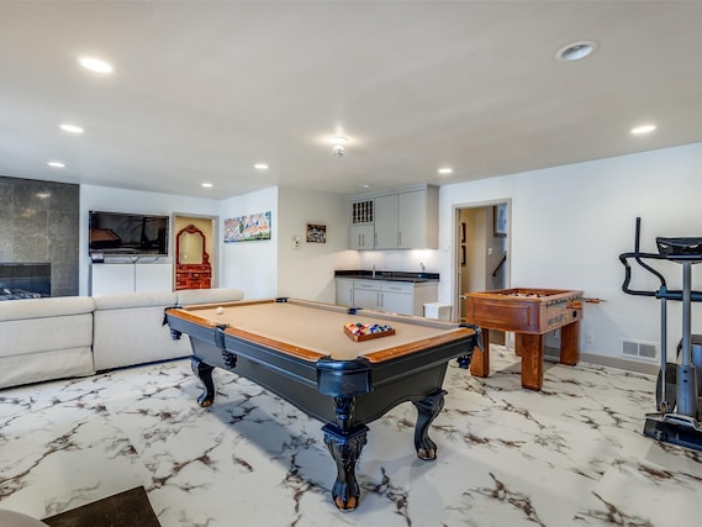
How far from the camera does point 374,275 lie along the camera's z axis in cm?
660

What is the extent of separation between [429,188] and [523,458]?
4.11 meters

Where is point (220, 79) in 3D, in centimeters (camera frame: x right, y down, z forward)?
(-81, -113, 232)

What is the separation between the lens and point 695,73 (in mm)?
2223

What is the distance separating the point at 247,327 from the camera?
2370mm

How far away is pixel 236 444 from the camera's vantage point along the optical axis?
2.39 m

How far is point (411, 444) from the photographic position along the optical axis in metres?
2.41

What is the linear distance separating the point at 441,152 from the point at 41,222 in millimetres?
5866

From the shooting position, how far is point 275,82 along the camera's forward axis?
7.70 ft

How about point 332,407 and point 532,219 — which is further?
point 532,219

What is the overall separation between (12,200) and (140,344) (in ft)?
11.7

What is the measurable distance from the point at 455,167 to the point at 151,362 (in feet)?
13.5

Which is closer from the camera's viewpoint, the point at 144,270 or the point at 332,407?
the point at 332,407

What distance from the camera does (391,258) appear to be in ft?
21.4

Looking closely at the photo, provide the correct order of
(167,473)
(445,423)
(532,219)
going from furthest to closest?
(532,219) > (445,423) > (167,473)

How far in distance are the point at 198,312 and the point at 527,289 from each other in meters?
3.58

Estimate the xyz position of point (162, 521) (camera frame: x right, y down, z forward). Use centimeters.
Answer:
(-86, 117, 170)

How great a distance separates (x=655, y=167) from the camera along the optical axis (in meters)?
3.86

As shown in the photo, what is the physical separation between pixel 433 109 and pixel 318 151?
146 centimetres

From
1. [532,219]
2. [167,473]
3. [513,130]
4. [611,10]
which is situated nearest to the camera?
[611,10]

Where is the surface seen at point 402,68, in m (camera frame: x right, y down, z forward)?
(0.30, -1.12, 2.17)

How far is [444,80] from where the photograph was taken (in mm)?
2319

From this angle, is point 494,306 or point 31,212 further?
point 31,212
